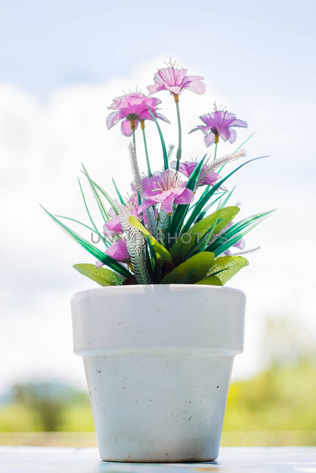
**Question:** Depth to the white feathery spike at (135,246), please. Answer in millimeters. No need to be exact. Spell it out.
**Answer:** Four hundred sixteen millimetres.

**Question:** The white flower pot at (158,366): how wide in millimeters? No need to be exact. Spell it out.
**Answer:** One hundred millimetres.

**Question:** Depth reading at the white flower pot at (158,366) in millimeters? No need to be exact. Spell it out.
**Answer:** Four hundred one millimetres.

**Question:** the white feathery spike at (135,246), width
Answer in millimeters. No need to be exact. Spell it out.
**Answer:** Eleven millimetres.

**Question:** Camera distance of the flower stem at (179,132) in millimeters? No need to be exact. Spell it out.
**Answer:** Four hundred forty-four millimetres.

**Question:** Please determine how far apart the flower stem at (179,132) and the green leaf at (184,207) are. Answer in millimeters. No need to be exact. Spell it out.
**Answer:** Forty-eight millimetres.

